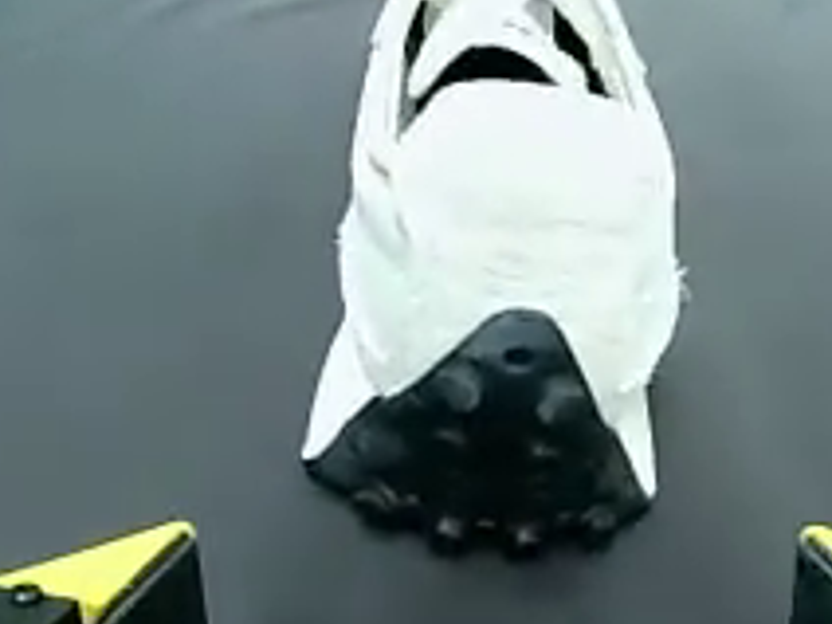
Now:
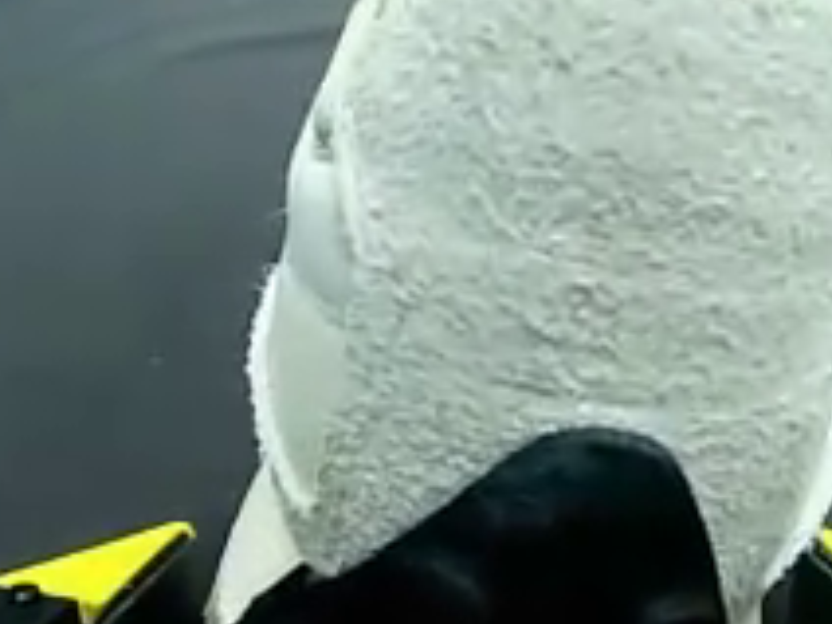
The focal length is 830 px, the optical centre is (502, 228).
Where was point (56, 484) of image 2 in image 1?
[194, 360]
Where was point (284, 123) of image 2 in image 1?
[320, 94]
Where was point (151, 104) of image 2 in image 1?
[202, 71]
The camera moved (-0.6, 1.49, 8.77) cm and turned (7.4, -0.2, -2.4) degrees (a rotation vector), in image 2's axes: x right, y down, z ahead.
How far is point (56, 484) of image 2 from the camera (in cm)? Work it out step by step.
Match in image 1: (194, 360)
Lens distortion: too large to triangulate
Depth: about 14.1 cm
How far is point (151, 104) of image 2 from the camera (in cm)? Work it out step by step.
Match in image 1: (202, 71)
Lens distortion: too large to triangulate
Depth: about 29.4 cm
